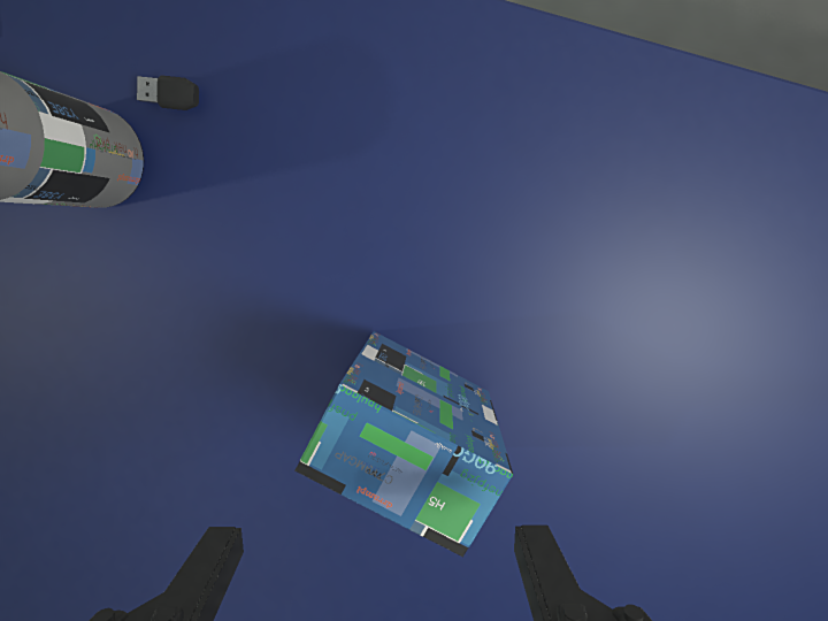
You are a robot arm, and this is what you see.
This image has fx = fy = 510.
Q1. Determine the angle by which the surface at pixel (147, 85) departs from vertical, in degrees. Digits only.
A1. 90

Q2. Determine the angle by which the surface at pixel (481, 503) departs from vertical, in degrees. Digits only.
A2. 90

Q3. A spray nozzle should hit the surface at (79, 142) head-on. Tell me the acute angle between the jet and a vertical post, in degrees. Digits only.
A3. 90

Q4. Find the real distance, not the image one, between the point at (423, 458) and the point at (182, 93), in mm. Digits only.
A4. 222

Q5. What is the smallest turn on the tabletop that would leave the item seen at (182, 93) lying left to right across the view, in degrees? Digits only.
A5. 7

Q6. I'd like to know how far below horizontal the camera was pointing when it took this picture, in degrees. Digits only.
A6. 80

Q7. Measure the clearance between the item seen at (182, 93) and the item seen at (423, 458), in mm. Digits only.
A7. 153

